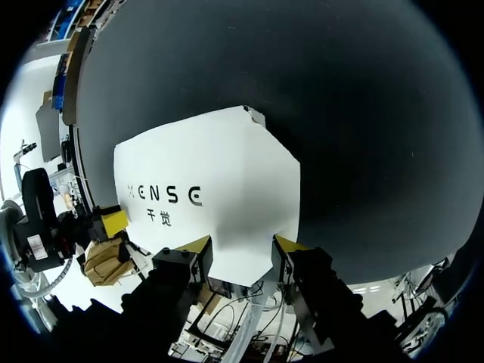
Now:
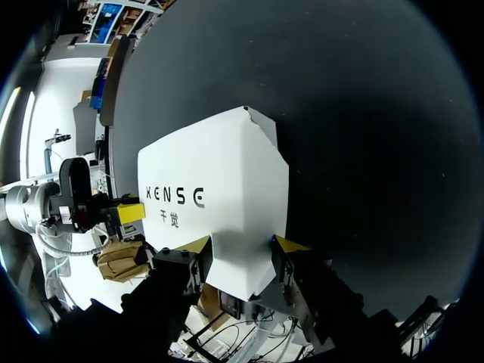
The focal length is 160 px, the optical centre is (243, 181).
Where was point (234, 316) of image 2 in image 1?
[225, 296]
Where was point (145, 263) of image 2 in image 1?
[129, 259]
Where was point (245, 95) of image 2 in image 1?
[233, 88]
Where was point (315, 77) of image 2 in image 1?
[304, 73]
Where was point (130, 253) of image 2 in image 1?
[113, 253]
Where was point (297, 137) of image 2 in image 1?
[287, 129]
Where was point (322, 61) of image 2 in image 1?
[311, 58]
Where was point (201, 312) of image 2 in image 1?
hidden
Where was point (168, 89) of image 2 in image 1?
[140, 80]
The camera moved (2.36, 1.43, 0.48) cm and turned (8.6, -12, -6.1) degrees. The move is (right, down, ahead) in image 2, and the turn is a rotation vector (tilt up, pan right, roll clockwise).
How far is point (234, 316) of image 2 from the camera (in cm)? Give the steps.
Match in image 1: (225, 296)
Lens distortion: too large to triangulate
Depth ≈ 84.6 cm
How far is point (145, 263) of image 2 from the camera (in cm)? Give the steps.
Match in image 1: (129, 259)
Lens distortion: too large to triangulate
Depth ≈ 175.5 cm
